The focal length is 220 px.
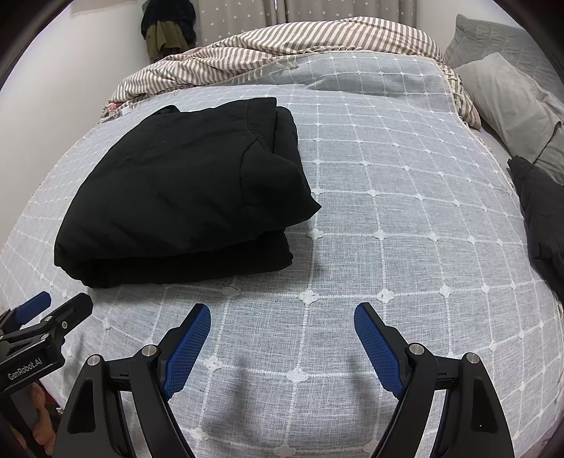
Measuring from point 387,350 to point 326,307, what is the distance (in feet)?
0.358

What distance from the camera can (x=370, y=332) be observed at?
9.6 centimetres

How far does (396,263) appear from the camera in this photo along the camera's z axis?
20.4cm

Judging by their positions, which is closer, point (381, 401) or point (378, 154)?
point (381, 401)

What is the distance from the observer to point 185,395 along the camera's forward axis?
5.53 inches

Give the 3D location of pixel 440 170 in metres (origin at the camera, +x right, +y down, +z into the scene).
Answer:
(0.274, -0.131, 0.289)

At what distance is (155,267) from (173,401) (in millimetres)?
137

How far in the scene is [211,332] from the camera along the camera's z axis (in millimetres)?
175

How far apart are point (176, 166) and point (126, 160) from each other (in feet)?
0.392

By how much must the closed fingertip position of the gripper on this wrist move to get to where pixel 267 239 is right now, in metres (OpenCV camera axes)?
(-0.015, -0.041, 0.054)

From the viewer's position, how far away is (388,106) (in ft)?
1.454

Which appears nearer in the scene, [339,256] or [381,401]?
[381,401]

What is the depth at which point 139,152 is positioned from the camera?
8.45 inches

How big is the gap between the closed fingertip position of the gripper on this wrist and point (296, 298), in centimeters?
6.4

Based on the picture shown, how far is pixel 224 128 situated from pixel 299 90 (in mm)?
472

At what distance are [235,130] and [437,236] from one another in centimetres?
26.5

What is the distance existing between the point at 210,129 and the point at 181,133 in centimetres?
4.6

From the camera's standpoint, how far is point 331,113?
0.410 m

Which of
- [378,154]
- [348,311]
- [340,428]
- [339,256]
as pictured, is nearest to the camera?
[340,428]

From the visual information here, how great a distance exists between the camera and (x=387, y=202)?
25.1 cm

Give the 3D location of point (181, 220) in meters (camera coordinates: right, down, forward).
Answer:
(-0.077, -0.019, 0.150)

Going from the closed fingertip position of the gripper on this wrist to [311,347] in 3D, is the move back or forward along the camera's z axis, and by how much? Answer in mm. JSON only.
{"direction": "forward", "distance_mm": 36}

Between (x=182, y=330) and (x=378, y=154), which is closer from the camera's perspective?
(x=182, y=330)

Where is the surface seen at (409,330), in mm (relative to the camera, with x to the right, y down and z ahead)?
(115, 78, 164)

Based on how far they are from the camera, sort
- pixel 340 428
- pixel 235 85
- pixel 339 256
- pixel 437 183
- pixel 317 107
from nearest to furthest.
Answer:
pixel 340 428
pixel 339 256
pixel 437 183
pixel 317 107
pixel 235 85

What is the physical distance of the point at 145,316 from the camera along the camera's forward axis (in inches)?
7.13

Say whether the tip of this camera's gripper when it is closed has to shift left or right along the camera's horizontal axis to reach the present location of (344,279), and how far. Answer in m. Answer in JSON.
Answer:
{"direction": "right", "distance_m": 0.057}
